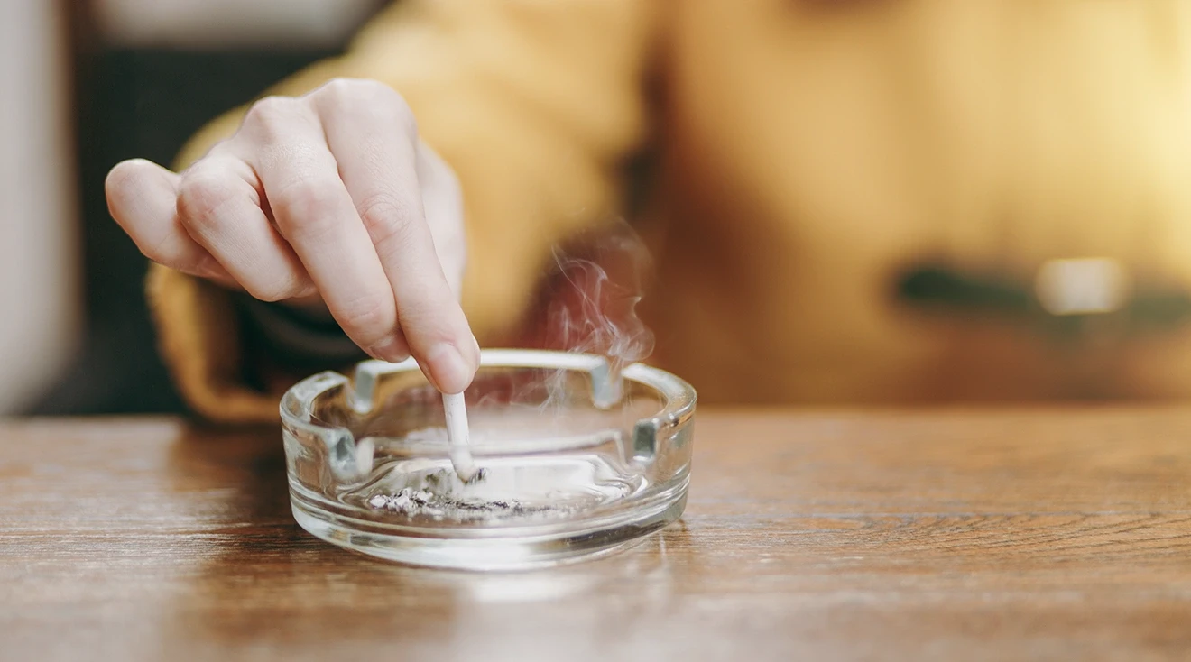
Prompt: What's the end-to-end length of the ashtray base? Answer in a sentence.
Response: From one end to the other, the ashtray base is roughly 8.8 centimeters.

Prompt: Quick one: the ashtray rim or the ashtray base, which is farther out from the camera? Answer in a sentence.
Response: Checking the ashtray base against the ashtray rim, the farther from the camera turns out to be the ashtray rim.

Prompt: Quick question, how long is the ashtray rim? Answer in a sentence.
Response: The real-world length of the ashtray rim comes to approximately 11.8 centimeters.

